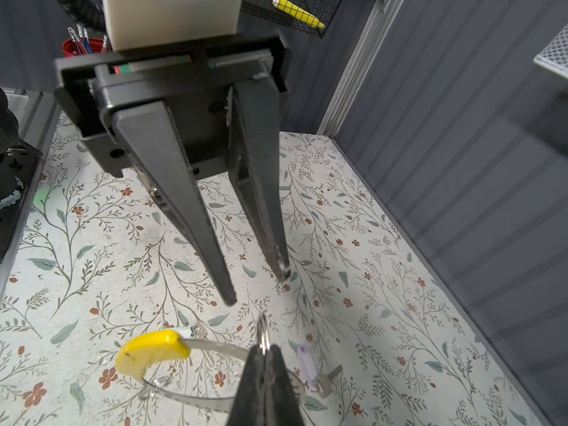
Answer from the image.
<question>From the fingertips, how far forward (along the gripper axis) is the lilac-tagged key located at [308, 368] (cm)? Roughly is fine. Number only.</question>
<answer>16</answer>
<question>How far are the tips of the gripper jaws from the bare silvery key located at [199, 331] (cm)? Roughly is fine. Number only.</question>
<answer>28</answer>
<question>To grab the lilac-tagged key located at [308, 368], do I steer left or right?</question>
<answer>right</answer>
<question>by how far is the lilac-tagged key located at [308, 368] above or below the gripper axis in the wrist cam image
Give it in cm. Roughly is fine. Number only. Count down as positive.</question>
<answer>+24</answer>
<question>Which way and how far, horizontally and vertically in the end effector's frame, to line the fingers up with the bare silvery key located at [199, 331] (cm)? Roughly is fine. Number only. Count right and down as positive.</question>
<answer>[-8, +20]</answer>
